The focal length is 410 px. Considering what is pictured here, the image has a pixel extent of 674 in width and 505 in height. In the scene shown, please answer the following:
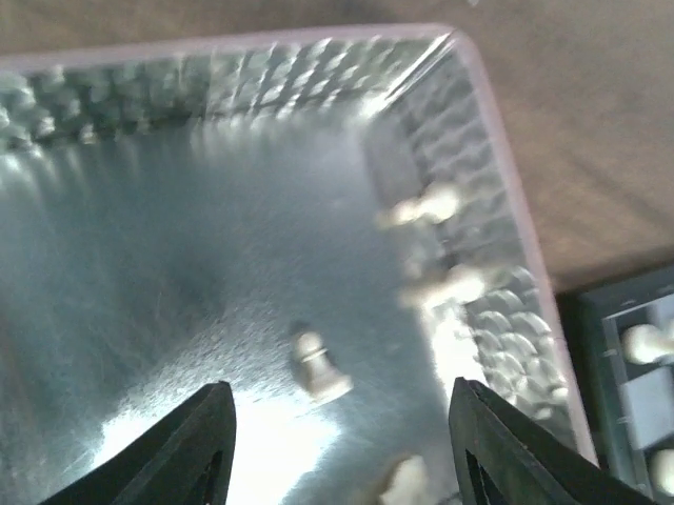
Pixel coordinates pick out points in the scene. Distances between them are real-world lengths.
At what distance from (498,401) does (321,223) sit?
3.90 inches

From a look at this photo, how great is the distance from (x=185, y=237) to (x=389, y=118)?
0.096 meters

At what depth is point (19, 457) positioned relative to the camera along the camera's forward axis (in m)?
0.121

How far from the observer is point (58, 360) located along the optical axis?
126 millimetres

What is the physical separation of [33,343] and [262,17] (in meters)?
0.142

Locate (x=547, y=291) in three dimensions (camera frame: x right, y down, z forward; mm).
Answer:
(70, 12, 139)

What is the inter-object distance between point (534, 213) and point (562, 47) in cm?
9.9

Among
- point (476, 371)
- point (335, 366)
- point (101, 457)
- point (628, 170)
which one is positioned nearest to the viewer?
point (101, 457)

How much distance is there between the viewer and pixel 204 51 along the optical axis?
0.345 ft

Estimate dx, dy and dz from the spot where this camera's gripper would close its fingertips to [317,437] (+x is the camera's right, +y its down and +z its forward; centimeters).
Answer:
(-0.9, 3.3, 5.8)

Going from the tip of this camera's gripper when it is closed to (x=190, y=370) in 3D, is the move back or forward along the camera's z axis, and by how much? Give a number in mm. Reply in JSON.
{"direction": "forward", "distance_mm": 44}

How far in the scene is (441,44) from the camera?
0.447 feet

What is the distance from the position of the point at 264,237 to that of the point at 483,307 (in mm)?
92

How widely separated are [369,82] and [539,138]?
10.6 centimetres

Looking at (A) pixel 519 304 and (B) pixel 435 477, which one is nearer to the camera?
(A) pixel 519 304

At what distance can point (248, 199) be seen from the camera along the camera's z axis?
15.1cm

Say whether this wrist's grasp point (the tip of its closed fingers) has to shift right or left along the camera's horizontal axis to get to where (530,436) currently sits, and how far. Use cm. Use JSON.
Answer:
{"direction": "right", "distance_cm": 3.0}

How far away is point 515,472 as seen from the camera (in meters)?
0.063

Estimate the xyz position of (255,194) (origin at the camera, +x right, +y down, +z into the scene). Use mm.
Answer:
(-32, -23, 152)

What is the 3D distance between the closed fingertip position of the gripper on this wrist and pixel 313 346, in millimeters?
61

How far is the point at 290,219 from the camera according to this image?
156 mm

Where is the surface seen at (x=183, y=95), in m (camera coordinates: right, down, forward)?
(-0.048, -0.050, 0.126)

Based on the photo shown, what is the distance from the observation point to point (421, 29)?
0.128 m

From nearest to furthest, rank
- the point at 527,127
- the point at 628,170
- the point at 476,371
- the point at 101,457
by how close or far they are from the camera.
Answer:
the point at 101,457, the point at 476,371, the point at 527,127, the point at 628,170

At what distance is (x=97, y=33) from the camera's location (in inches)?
5.51

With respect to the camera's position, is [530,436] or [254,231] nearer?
[530,436]

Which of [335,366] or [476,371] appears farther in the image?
[476,371]
